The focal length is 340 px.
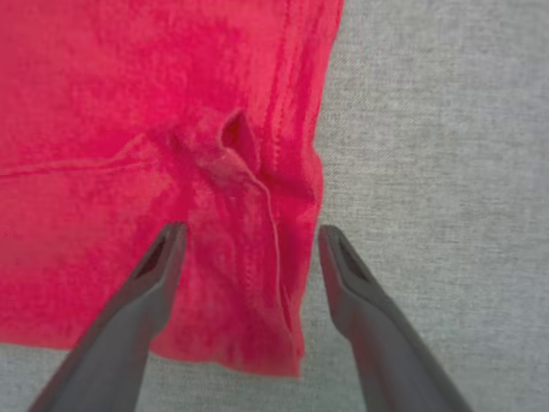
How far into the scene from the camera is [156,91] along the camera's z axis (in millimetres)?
113

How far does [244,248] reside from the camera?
0.114 m

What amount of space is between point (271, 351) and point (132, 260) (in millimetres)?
59

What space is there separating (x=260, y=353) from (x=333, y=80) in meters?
0.098

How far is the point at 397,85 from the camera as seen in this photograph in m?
0.120

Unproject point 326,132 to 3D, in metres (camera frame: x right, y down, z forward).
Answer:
(0.018, -0.025, 0.119)

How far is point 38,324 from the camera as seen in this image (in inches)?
4.60

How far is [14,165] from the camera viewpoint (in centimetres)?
11.2

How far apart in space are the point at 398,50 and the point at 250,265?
9.0cm

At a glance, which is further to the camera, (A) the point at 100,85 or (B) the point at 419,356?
(A) the point at 100,85

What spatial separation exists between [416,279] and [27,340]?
0.475 feet

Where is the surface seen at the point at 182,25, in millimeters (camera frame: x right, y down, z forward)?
(-32, -62, 112)

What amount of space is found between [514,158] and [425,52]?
47 millimetres

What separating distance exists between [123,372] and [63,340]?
7.5 cm

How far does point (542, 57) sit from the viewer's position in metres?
0.124

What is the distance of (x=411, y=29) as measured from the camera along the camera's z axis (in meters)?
0.121

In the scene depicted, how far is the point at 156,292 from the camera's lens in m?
0.078

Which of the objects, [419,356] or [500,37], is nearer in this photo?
[419,356]

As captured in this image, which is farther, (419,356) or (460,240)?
(460,240)

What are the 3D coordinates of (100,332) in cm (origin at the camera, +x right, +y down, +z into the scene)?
(-3.5, 2.5, 6.4)

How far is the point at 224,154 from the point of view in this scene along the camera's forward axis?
4.22 inches
